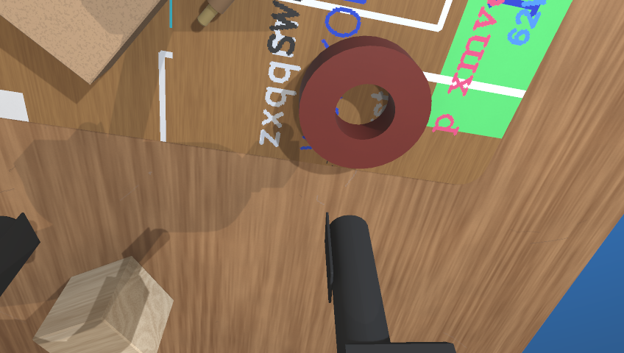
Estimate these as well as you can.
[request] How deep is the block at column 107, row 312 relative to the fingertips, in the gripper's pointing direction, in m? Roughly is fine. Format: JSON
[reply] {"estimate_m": 0.07}
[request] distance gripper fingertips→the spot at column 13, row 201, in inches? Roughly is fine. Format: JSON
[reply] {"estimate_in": 8}
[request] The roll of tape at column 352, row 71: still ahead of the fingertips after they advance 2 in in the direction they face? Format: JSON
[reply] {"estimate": true}
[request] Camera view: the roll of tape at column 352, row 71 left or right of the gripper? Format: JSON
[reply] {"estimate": "right"}
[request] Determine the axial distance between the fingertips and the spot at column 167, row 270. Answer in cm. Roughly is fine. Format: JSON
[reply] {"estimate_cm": 11}
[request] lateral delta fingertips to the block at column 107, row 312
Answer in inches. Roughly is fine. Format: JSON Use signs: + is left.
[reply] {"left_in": 3}
